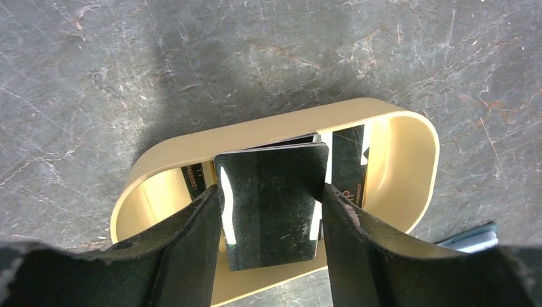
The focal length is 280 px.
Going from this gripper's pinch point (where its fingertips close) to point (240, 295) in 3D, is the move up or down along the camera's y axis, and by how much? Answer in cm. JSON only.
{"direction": "down", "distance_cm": 7.5}

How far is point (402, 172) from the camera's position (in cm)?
20.2

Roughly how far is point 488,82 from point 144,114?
25.1cm

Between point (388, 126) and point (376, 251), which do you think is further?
point (388, 126)

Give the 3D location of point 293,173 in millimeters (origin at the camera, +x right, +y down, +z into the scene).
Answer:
(9, 9, 135)

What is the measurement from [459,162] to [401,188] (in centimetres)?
8.4

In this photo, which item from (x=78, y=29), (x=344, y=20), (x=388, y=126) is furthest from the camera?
(x=388, y=126)

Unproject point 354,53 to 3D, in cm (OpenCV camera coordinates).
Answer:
(5.0, -6.3, 17.3)

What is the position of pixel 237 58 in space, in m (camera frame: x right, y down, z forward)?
(-0.021, -0.054, 0.154)

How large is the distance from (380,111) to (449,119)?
109 millimetres

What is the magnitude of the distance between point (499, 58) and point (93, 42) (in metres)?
0.270

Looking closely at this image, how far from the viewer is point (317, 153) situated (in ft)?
0.429

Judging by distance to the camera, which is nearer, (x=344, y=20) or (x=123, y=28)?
(x=123, y=28)

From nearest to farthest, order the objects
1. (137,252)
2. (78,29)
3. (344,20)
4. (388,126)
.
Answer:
(137,252) → (78,29) → (344,20) → (388,126)

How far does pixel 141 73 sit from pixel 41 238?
11.9 centimetres

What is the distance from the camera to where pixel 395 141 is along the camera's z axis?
0.200 meters

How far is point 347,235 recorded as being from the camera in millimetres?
93

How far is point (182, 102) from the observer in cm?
15.6

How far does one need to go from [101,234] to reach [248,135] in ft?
0.394

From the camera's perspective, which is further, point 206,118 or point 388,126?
point 388,126

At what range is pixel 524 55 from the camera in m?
0.214

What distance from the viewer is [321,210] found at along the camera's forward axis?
0.488ft

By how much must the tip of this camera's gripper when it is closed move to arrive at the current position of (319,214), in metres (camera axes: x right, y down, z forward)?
(0.026, 0.014, 0.000)

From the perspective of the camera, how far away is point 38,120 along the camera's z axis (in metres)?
0.139

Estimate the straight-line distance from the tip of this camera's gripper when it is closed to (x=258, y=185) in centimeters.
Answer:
1.6

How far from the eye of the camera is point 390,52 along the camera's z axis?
0.180 meters

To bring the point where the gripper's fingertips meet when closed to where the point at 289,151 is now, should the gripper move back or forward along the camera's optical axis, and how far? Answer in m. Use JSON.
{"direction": "back", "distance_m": 0.021}
